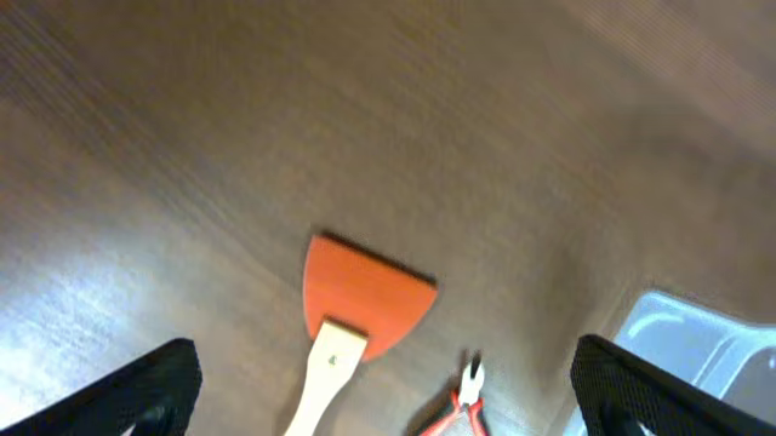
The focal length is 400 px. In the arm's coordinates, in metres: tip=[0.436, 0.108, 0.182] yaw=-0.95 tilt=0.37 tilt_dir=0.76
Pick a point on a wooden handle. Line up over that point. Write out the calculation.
Wooden handle: at (341, 344)
Going straight down, the gripper lands at: (402, 241)
Offset right in the image ≈ -0.043 m
Offset up in the image ≈ -0.072 m
Image right, in the arm's axes = (cos(yaw), sin(yaw)) = (cos(-0.95), sin(-0.95)) = (0.582, -0.813)
Image up, in the arm's axes = (-sin(yaw), cos(yaw)) = (0.813, 0.582)
Move = offset right * image right + offset up * image up = -0.043 * (0.582, -0.813) + (-0.072) * (0.813, 0.582) = (-0.084, -0.007) m
Goal = tip + move = (0.436, 0.108) + (-0.084, -0.007) = (0.352, 0.101) m
Length of the move = sqrt((-0.084)^2 + (-0.007)^2) = 0.084 m
Lined up before the move (within 0.02 m)? 0.084 >= 0.02, so no
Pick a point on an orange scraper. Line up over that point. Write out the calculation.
Orange scraper: at (367, 298)
Going straight down, the gripper lands at: (402, 241)
Offset right in the image ≈ -0.025 m
Offset up in the image ≈ -0.040 m
Image right, in the arm's axes = (cos(yaw), sin(yaw)) = (cos(-0.95), sin(-0.95)) = (0.582, -0.813)
Image up, in the arm's axes = (-sin(yaw), cos(yaw)) = (0.813, 0.582)
Move = offset right * image right + offset up * image up = -0.025 * (0.582, -0.813) + (-0.040) * (0.813, 0.582) = (-0.047, -0.003) m
Goal = tip + move = (0.436, 0.108) + (-0.047, -0.003) = (0.389, 0.105) m
Length of the move = sqrt((-0.047)^2 + (-0.003)^2) = 0.047 m
Lined up before the move (within 0.02 m)? 0.047 >= 0.02, so no
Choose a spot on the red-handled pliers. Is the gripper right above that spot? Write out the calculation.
Red-handled pliers: at (462, 413)
Going straight down, the gripper lands at: (402, 241)
Offset right in the image ≈ 0.046 m
Offset up in the image ≈ -0.130 m
Image right, in the arm's axes = (cos(yaw), sin(yaw)) = (cos(-0.95), sin(-0.95)) = (0.582, -0.813)
Image up, in the arm's axes = (-sin(yaw), cos(yaw)) = (0.813, 0.582)
Move = offset right * image right + offset up * image up = 0.046 * (0.582, -0.813) + (-0.130) * (0.813, 0.582) = (-0.079, -0.113) m
Goal = tip + move = (0.436, 0.108) + (-0.079, -0.113) = (0.357, -0.005) m
Length of the move = sqrt((-0.079)^2 + (-0.113)^2) = 0.138 m
Lined up (within 0.02 m)? 0.138 >= 0.02, so no
